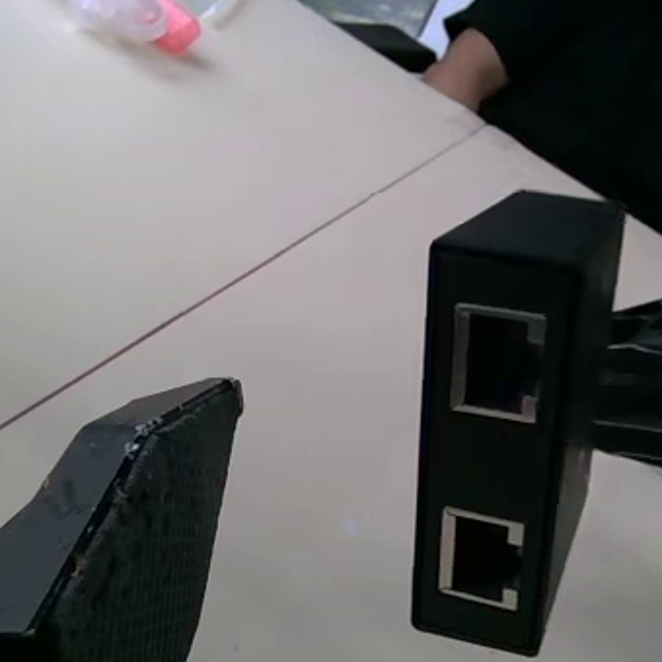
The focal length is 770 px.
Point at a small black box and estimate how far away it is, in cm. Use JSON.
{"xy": [524, 275], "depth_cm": 9.7}
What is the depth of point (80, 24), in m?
0.431
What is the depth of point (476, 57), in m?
0.874
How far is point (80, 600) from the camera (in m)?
0.061
